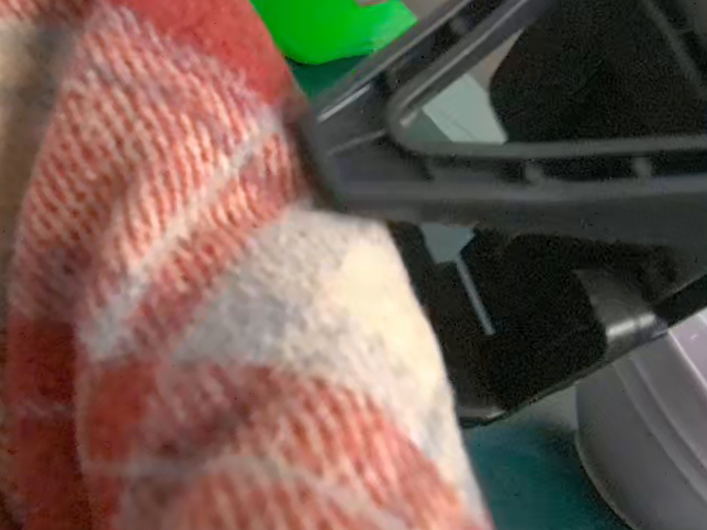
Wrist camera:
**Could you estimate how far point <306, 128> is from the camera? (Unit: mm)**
100 mm

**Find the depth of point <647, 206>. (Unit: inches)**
4.4 in

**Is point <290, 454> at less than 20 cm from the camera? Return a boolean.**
True

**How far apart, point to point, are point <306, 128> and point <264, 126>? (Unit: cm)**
0.6 cm

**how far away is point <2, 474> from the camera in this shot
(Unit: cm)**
9.6 cm

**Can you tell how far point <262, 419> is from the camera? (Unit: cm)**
7.7 cm

